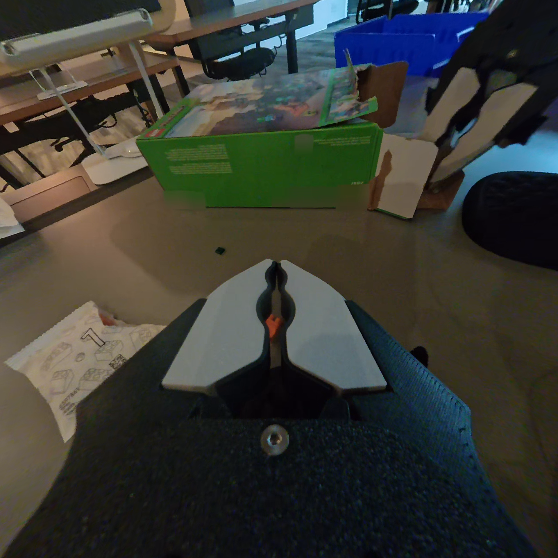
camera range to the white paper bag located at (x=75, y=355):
19.1cm.
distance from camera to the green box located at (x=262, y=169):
26.3cm.
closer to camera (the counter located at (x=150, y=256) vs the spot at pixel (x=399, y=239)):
The spot at pixel (x=399, y=239).
